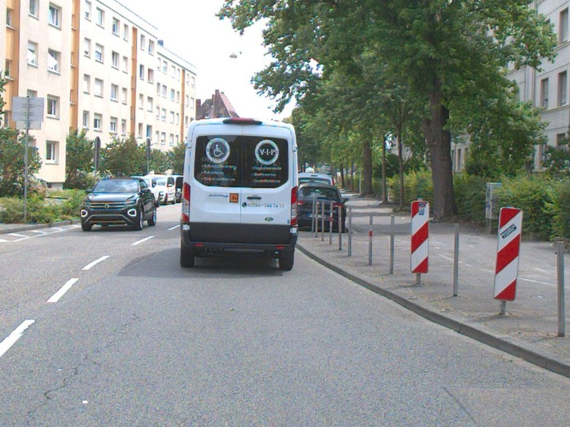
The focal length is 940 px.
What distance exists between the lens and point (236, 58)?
6062 centimetres

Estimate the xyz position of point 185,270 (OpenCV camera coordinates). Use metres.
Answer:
(-1.65, 0.90, 15.57)

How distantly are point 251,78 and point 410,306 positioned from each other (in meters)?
60.9

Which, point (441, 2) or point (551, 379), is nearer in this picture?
point (551, 379)

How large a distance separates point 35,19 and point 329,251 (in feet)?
135

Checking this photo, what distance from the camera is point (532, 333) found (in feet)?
30.9

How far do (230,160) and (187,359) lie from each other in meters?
7.55

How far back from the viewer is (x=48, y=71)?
189 feet

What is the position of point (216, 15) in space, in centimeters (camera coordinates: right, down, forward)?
(-259, -711, 3516)

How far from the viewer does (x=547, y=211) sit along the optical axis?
918 inches

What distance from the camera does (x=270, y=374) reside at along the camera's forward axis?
7.52 meters

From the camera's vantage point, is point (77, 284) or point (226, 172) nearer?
point (77, 284)

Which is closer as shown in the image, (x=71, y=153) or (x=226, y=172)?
(x=226, y=172)

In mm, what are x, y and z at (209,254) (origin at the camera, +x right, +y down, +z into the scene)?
(-1297, 672, 16205)

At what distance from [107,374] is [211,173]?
801cm

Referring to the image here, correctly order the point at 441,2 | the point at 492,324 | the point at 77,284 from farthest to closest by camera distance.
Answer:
the point at 441,2, the point at 77,284, the point at 492,324

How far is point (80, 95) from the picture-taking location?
2867 inches

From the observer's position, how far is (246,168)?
15.2 m

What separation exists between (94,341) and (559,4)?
4453 centimetres

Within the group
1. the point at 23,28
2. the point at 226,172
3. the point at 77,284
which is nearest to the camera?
the point at 77,284

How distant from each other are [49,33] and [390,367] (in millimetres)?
53593

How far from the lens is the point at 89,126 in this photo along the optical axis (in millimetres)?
75535

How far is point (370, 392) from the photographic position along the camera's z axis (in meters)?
6.95
